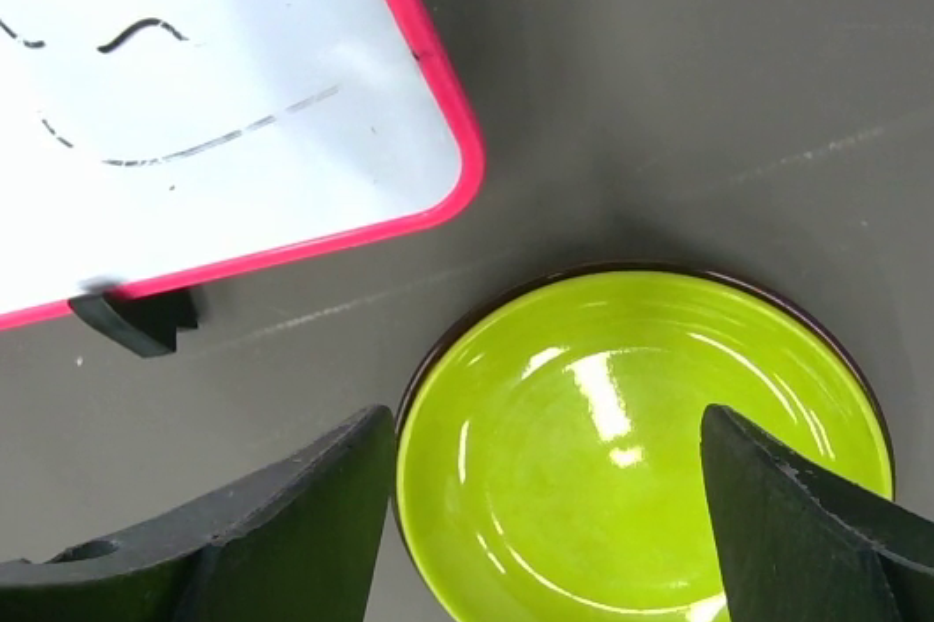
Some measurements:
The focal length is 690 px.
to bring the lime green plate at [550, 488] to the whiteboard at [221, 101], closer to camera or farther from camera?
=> closer
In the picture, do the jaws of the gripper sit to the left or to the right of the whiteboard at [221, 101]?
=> right
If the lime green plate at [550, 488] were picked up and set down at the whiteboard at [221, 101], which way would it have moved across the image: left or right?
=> left
